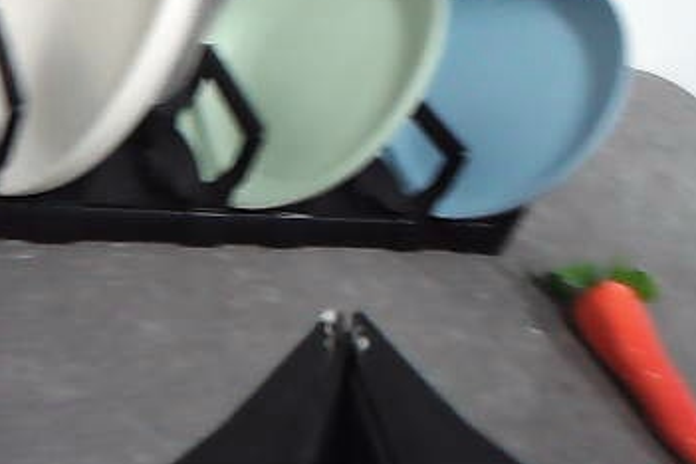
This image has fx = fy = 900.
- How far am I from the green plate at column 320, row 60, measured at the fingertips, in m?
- 0.439 m
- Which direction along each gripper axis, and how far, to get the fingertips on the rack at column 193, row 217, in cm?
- left: 8.5 cm, down: 13.4 cm and forward: 34.8 cm
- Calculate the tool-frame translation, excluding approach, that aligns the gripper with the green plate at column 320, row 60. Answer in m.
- left: 0.015 m and down: 0.065 m
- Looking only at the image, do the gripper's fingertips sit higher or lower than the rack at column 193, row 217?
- lower
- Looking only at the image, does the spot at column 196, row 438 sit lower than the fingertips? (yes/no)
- yes
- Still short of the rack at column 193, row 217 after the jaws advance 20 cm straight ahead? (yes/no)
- yes
